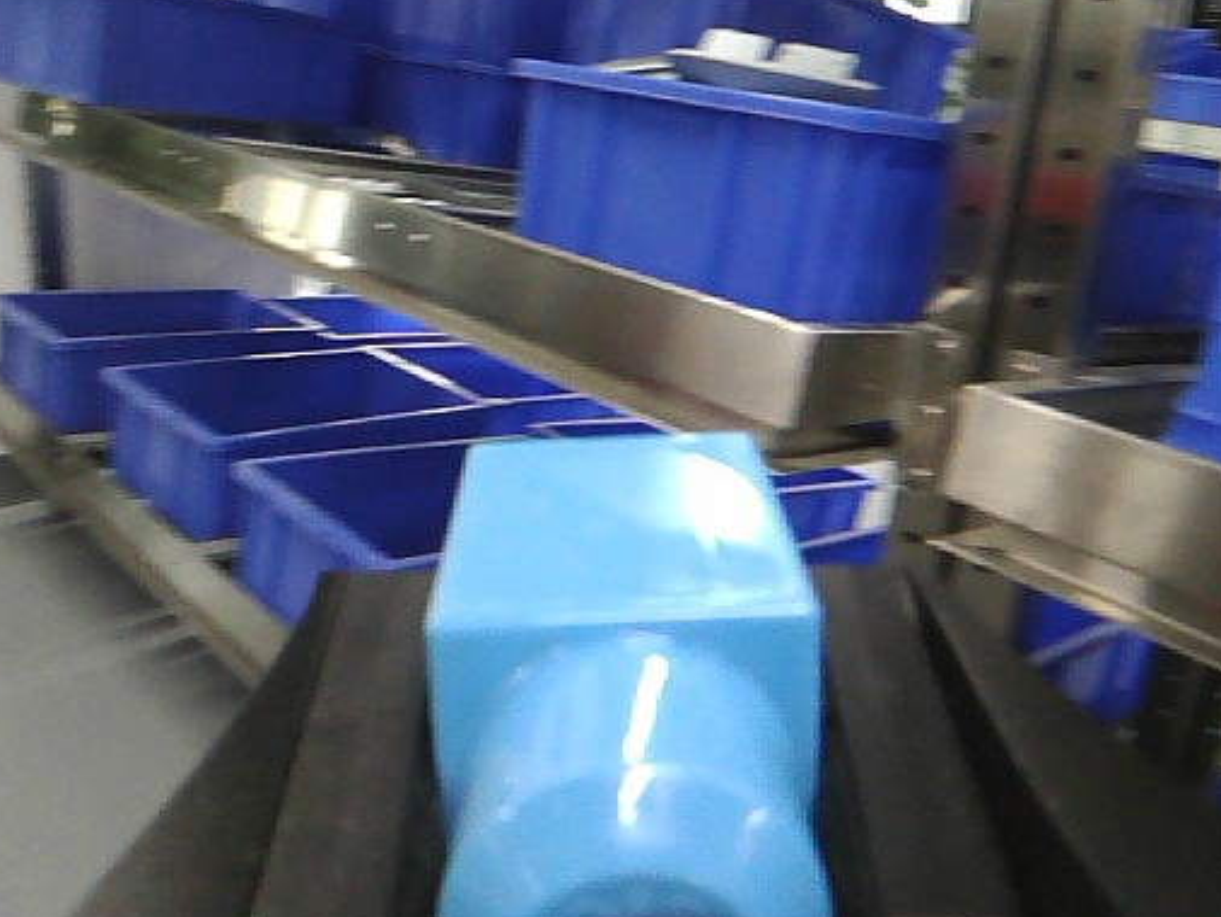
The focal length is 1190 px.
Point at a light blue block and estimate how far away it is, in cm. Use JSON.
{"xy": [623, 638], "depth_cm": 9.2}
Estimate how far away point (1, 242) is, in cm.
237.2
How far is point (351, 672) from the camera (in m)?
0.099
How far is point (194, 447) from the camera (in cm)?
177.1
